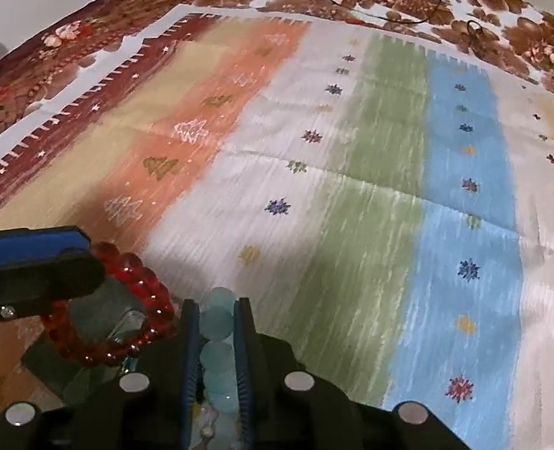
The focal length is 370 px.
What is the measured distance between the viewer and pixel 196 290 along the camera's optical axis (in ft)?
0.926

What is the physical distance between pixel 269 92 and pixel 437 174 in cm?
23.8

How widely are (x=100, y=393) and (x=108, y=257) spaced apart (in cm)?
7.4

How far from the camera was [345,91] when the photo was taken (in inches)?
18.81

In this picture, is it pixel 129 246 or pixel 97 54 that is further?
pixel 97 54

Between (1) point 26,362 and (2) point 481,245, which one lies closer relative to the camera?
(1) point 26,362

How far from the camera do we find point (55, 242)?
0.122 m

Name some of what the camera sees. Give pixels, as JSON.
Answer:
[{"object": "pale turquoise bead bracelet", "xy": [218, 357]}]

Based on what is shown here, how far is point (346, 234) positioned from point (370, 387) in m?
0.137

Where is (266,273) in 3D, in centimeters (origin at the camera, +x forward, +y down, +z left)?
(29.7, 3.9, 0.8)

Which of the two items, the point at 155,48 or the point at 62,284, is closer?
the point at 62,284

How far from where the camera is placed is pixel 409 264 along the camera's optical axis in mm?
307

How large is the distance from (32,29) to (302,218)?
32.36 inches

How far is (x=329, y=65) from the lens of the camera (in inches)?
20.69

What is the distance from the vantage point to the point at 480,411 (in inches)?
8.70

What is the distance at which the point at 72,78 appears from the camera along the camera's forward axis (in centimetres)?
50.5

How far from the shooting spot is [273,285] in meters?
0.291

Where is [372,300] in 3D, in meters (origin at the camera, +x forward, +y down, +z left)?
(0.285, 0.060, -0.077)
